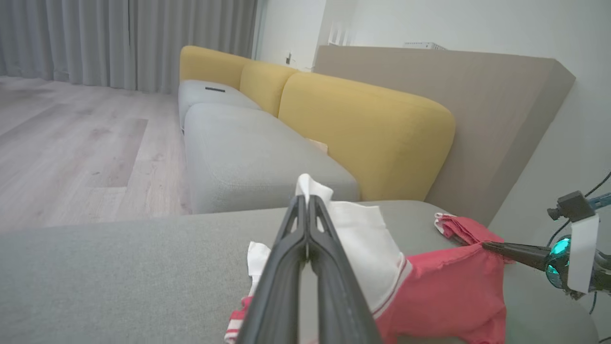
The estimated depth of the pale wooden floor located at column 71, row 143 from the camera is 1.33 meters.
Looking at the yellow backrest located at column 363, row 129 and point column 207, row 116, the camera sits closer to the yellow backrest located at column 363, row 129.
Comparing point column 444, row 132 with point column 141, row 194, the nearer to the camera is point column 444, row 132.
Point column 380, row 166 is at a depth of 0.87 meters.
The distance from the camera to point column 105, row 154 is 1.30 meters.
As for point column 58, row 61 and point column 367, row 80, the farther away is point column 58, row 61.
